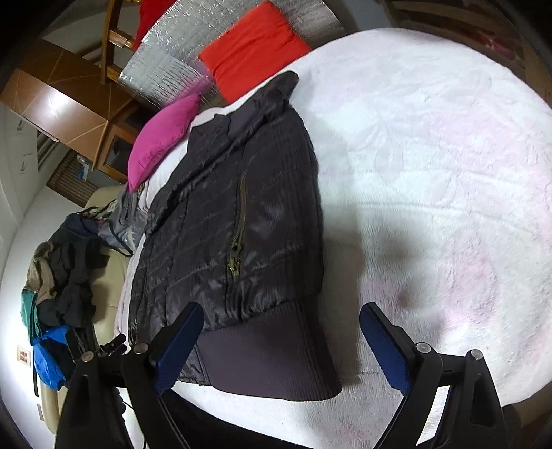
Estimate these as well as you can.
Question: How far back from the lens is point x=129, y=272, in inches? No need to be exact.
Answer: 28 inches.

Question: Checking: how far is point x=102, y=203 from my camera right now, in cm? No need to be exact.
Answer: 87 centimeters.

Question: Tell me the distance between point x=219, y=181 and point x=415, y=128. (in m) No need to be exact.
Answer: 0.28 meters.

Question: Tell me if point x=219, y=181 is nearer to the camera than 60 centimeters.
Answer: Yes.

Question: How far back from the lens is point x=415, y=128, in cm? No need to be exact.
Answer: 15 centimeters.

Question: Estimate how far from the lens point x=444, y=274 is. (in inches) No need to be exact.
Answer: 4 inches.

